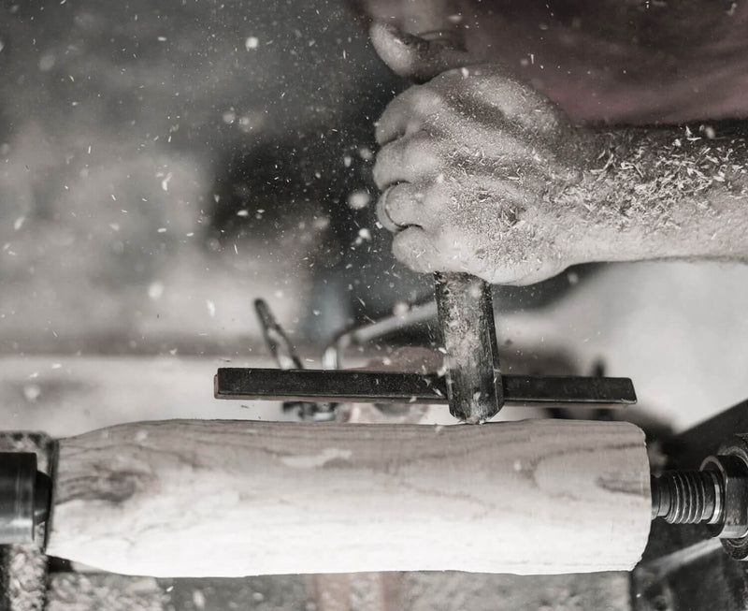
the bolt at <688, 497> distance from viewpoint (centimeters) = 56.7
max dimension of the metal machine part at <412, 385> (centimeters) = 20.6
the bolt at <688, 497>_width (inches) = 1.0
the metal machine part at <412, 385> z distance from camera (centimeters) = 60.3
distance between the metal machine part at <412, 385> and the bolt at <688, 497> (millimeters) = 142
